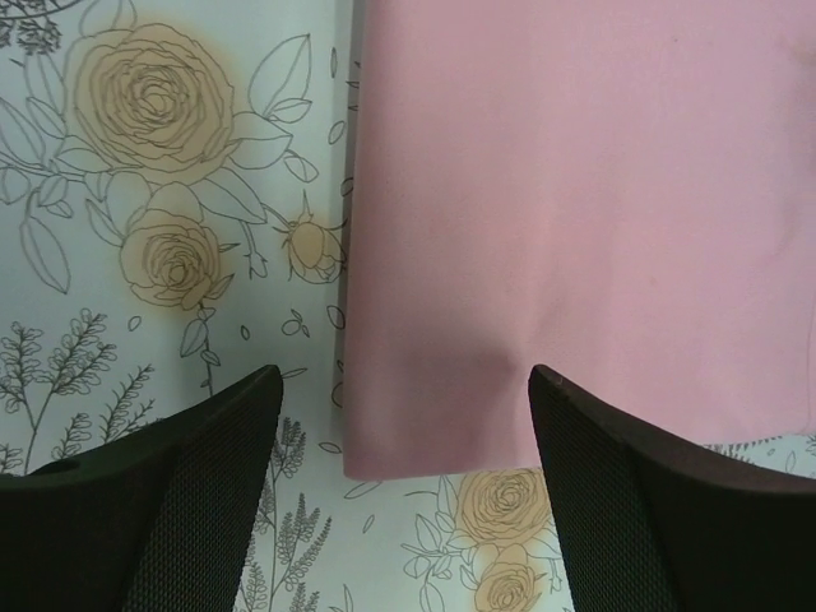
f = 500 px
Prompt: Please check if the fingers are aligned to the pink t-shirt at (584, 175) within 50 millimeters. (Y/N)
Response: N

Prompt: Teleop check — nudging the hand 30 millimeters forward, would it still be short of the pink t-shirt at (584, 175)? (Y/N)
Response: Y

